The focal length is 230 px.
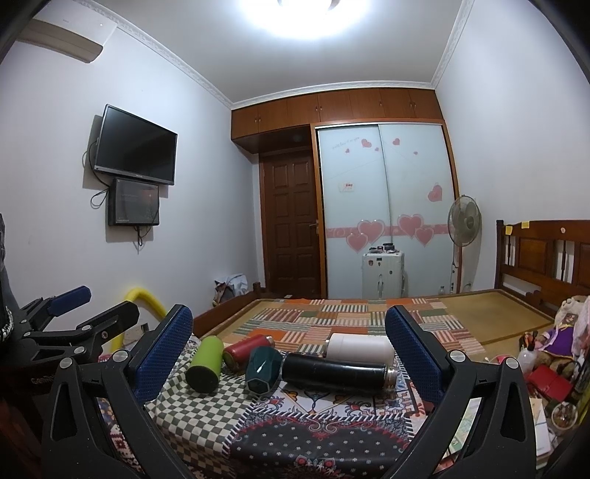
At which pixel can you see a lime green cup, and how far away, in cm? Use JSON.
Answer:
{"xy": [205, 362], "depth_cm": 37.0}

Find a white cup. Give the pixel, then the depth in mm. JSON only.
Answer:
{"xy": [359, 348], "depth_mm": 382}

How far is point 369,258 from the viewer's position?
1893 millimetres

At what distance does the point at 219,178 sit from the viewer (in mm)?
2320

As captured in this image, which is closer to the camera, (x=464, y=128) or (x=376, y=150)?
(x=464, y=128)

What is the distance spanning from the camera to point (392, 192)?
2.11 meters

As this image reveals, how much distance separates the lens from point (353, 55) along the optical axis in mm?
1550

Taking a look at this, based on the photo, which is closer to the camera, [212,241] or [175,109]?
[175,109]

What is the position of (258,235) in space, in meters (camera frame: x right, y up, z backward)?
(-0.418, 0.134, -3.197)

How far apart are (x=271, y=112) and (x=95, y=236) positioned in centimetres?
227.8

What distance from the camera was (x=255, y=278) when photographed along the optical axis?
10.250 feet

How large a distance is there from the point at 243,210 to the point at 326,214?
43.92 inches

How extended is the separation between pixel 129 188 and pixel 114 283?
0.59 m

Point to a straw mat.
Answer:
(490, 309)

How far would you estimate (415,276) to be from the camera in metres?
2.07

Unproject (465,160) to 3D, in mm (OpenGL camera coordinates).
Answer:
(1699, 811, -1590)

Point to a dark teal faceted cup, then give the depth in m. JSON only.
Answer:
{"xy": [264, 370], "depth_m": 0.361}

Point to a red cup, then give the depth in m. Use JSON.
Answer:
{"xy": [245, 349], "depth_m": 0.454}

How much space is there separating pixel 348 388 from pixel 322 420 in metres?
0.07

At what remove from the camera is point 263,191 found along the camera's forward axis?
10.319 feet

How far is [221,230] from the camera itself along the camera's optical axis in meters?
2.36

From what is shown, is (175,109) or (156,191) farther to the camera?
(175,109)

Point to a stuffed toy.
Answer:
(553, 335)
